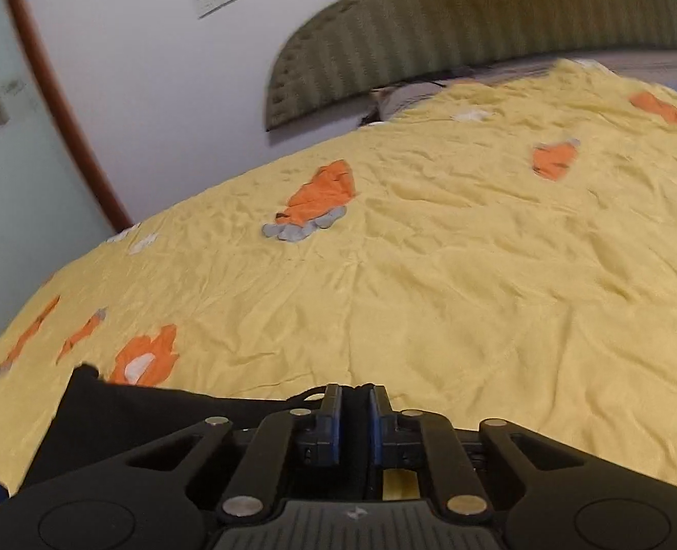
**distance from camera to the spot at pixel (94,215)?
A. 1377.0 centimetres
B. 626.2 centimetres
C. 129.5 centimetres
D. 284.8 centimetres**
C.

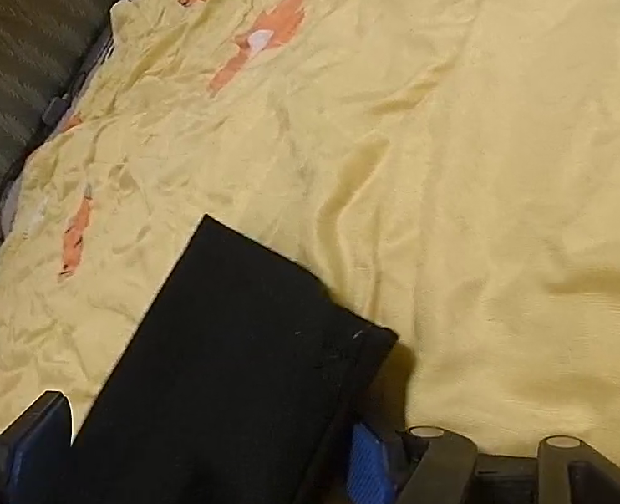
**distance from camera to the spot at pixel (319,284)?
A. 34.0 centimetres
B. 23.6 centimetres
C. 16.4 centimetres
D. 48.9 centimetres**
C.

